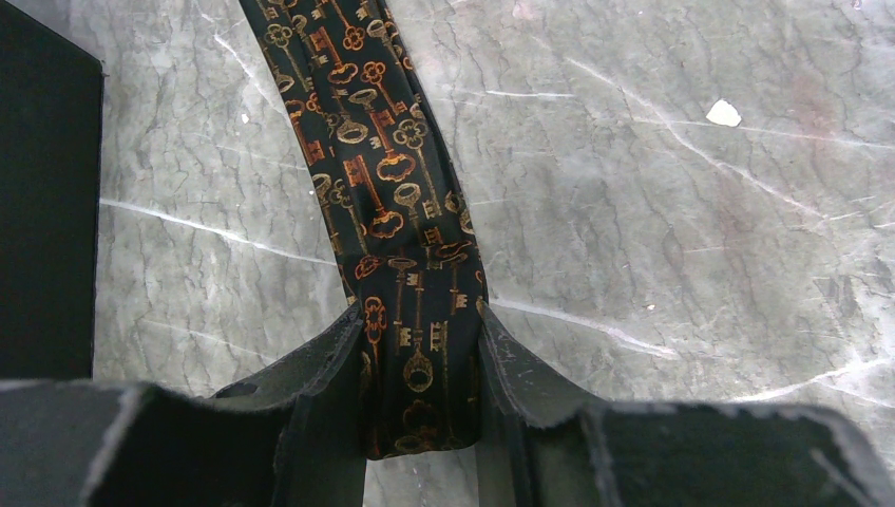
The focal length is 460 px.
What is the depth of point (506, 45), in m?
0.17
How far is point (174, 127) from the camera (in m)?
0.20
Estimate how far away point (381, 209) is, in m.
0.16
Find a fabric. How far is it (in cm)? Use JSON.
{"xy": [389, 195], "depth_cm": 16.0}
